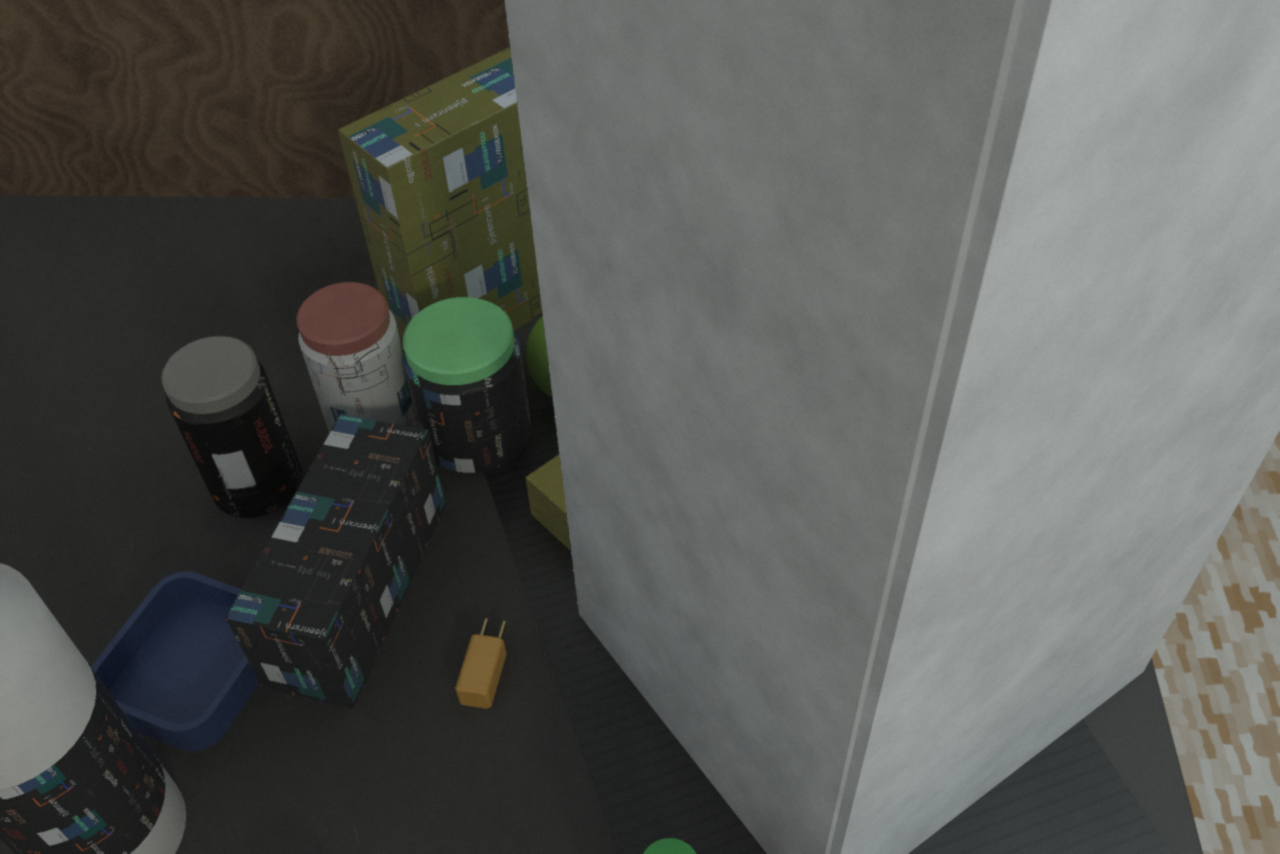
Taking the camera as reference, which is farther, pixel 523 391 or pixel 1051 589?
pixel 523 391

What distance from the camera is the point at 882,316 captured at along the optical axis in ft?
1.226

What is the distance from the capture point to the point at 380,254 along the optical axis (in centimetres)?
94.4

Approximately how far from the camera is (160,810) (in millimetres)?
718

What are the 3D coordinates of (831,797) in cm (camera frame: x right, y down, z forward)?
(9.5, 18.3, 59.8)

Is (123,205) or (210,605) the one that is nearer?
(210,605)

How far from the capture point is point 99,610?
0.862 m

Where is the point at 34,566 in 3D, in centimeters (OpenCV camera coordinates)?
(-44.6, 10.3, 88.9)

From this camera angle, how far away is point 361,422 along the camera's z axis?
2.804 ft

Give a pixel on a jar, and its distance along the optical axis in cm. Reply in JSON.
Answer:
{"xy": [355, 355], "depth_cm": 85.0}

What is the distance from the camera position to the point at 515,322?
1.033m

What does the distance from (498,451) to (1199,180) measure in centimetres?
61.8

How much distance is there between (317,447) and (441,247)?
0.189m

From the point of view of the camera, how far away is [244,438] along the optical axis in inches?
33.29

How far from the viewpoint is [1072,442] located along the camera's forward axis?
1.487ft

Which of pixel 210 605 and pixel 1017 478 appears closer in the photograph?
pixel 1017 478

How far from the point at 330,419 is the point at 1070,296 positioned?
2.120ft

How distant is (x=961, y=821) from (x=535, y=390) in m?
0.466
